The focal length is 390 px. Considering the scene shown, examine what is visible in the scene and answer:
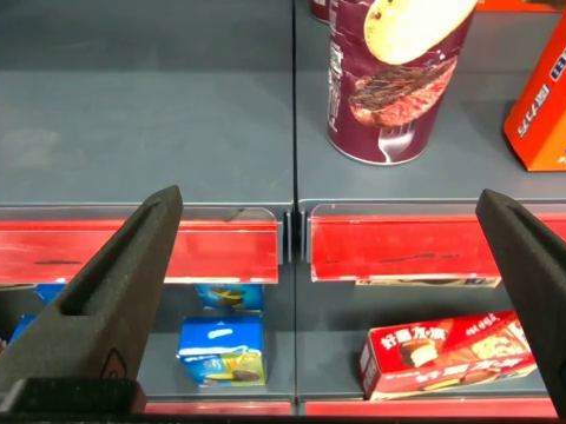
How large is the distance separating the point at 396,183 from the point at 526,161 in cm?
8.1

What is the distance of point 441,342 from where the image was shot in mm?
460

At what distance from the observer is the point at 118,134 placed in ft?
0.86

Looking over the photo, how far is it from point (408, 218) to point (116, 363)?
0.558ft

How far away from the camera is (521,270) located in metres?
0.10

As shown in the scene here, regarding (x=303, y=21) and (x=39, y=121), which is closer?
(x=39, y=121)

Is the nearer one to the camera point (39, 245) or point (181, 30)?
point (39, 245)

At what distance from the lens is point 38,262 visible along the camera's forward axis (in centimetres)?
23.1

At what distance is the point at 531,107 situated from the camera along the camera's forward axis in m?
0.21

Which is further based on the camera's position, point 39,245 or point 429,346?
point 429,346

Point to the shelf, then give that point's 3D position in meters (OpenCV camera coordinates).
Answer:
(105, 130), at (-0.119, -0.055, 0.265)

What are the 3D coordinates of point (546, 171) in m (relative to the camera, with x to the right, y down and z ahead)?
(0.162, -0.025, 0.226)

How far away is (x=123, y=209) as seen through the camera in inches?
8.80

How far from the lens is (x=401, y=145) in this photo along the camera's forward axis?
0.729 feet

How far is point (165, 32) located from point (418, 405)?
54.1cm

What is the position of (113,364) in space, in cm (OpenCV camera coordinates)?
(-3.4, 3.1, 7.8)

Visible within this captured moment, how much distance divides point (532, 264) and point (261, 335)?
15.98 inches

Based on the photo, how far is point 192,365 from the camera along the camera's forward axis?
479 mm
